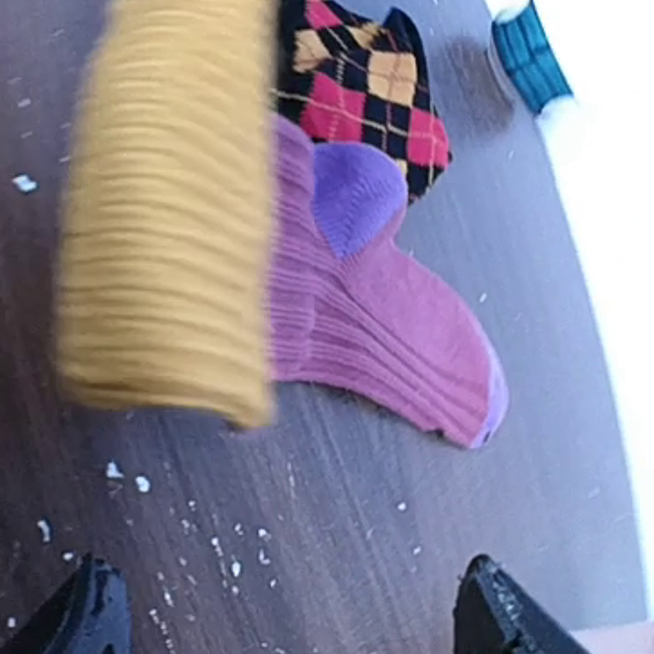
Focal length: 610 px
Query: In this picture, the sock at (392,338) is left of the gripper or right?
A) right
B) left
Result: A) right
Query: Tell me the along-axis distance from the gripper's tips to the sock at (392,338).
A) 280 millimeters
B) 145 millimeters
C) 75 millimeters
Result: B) 145 millimeters
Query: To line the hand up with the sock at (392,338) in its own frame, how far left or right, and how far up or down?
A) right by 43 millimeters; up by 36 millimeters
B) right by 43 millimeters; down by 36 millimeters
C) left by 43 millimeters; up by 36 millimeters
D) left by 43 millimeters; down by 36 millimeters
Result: B) right by 43 millimeters; down by 36 millimeters
